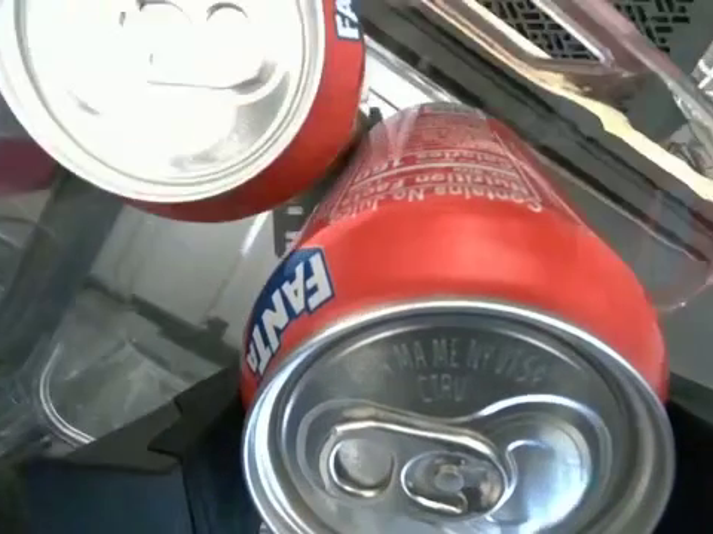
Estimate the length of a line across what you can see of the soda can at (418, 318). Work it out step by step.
Real size ~ 6.1 cm
Edges: (249, 320), (655, 317)
Apparent size = sqrt((655 - 249)**2 + (320 - 317)**2) = 406 px
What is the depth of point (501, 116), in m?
0.19
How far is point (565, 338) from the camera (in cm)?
6.1
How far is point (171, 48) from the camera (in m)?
0.08
